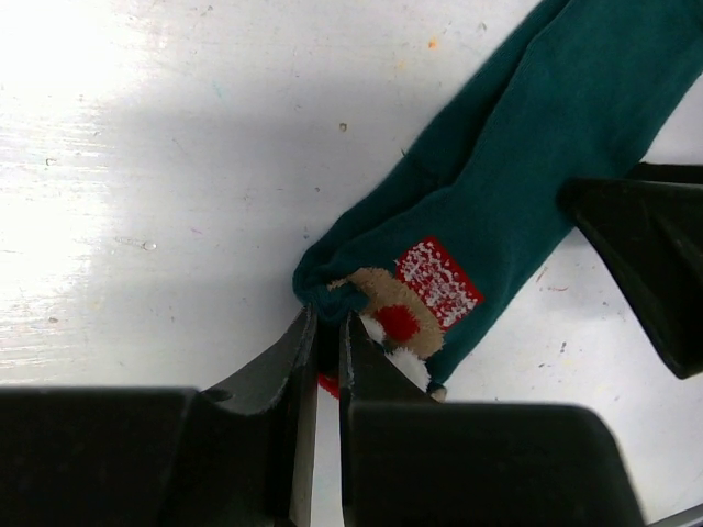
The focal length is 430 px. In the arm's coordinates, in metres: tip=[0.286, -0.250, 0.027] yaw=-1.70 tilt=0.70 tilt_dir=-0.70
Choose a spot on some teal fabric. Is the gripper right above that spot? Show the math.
Teal fabric: pixel (572, 101)
Spot straight below the gripper: (315, 299)
Gap right in the image ≈ 0.111 m
Gap up in the image ≈ 0.075 m
Image right, in the arm's axes = (cos(yaw), sin(yaw)) = (cos(-1.70), sin(-1.70)) = (-0.129, -0.992)
Image up, in the arm's axes = (-sin(yaw), cos(yaw)) = (0.992, -0.129)
Move = gap right × image right + gap up × image up = 0.111 × (-0.129, -0.992) + 0.075 × (0.992, -0.129) = (0.060, -0.120) m
Goal = tip + move = (0.286, -0.250) + (0.060, -0.120) = (0.346, -0.370) m
Length of the move = √(0.060² + (-0.120)²) = 0.134 m
Lined up (within 0.02 m)? 0.134 ≥ 0.02, so no
